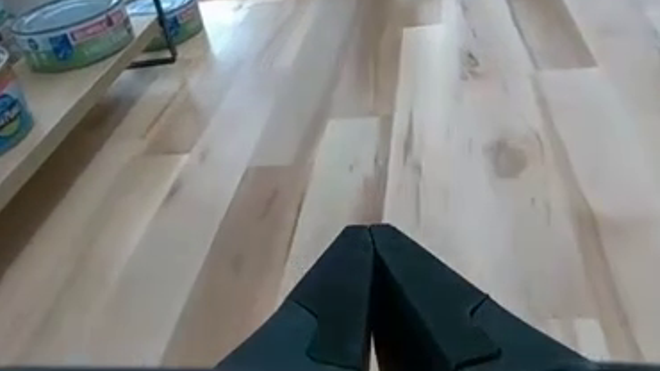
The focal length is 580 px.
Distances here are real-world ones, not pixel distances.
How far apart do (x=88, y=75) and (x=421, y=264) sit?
0.376m

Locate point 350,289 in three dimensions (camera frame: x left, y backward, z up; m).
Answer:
(-0.003, -0.077, -0.014)

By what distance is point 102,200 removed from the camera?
1.156 feet

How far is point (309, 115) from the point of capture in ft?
1.287

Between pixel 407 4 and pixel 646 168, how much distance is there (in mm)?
300

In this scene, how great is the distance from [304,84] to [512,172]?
0.606 feet

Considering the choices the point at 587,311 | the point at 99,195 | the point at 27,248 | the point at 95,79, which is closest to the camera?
the point at 587,311

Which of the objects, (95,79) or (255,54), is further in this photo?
(255,54)

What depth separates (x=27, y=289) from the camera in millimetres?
298

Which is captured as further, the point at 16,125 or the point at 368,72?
the point at 368,72

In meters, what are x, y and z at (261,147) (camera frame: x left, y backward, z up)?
(0.044, -0.370, 0.025)

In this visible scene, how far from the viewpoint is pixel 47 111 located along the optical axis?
36.6 cm

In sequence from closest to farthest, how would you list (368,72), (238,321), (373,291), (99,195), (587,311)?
(373,291), (587,311), (238,321), (99,195), (368,72)

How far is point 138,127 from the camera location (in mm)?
422

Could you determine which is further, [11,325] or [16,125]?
[16,125]

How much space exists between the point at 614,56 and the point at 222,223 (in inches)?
11.05

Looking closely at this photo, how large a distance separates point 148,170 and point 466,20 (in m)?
0.283

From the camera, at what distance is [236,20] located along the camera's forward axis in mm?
576

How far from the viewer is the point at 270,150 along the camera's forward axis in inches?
14.36

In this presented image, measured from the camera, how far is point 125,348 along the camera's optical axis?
25.5 centimetres

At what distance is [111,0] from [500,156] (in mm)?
314

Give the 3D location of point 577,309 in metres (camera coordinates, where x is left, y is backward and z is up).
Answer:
(-0.097, -0.230, -0.048)

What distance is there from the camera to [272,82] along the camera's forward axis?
44.5cm
